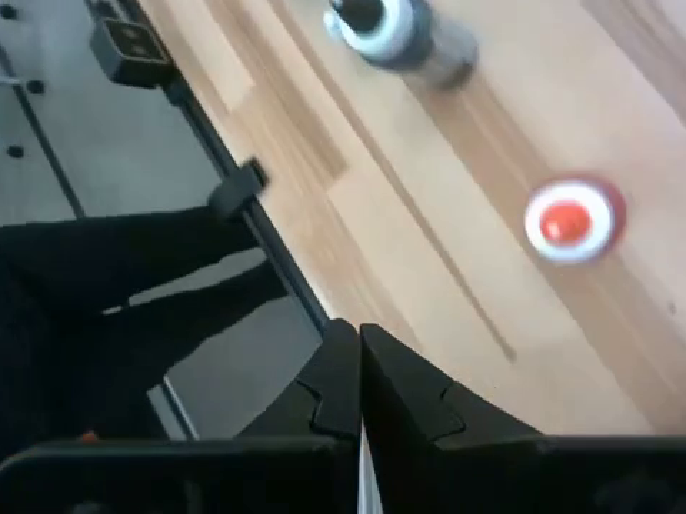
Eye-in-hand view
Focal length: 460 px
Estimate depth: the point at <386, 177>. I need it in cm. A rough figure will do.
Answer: around 30 cm
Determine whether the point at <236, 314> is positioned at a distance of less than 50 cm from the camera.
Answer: no
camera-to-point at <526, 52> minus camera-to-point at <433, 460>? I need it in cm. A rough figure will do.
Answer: around 19 cm
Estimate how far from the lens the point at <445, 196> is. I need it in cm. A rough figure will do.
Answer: around 29 cm
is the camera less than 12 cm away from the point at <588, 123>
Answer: no
